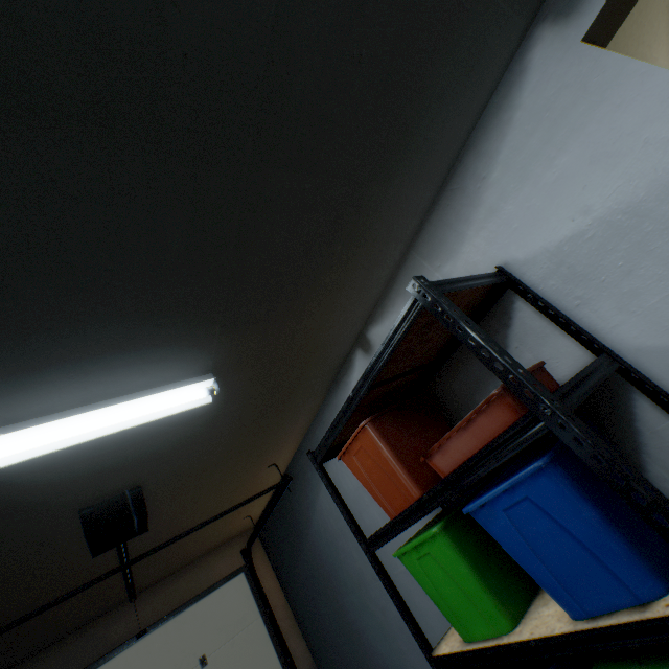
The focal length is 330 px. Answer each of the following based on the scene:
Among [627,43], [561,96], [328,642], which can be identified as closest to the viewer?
[561,96]

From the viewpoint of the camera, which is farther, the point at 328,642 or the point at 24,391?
the point at 328,642

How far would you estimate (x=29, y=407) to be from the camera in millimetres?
1177

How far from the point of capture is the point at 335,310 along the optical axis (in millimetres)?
1849

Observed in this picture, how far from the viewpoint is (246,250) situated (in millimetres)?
1218

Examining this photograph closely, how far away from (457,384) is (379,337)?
56 cm

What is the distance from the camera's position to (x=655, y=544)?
0.87 meters

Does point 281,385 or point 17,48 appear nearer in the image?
point 17,48

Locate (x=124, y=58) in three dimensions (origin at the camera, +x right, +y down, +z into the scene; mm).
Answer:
(-436, -575, 695)

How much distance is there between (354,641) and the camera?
3.06 meters

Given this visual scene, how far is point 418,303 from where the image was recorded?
3.53 feet

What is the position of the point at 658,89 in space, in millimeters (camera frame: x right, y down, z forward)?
(975, -739, 1008)

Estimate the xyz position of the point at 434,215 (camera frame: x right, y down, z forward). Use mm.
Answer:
(494, -587, 1655)

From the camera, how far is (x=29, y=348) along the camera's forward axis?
3.36ft

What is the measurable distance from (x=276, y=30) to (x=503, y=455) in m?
1.25

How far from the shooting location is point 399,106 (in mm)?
1147

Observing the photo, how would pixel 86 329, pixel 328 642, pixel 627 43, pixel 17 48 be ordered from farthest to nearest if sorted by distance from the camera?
pixel 328 642 → pixel 627 43 → pixel 86 329 → pixel 17 48

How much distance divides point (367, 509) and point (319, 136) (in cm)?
247

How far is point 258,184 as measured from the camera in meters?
1.06

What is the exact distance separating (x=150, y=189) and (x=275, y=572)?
16.0 ft

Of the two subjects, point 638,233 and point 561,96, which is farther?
point 561,96

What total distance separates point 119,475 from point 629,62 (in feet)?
9.00

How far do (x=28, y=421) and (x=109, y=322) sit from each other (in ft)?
1.68
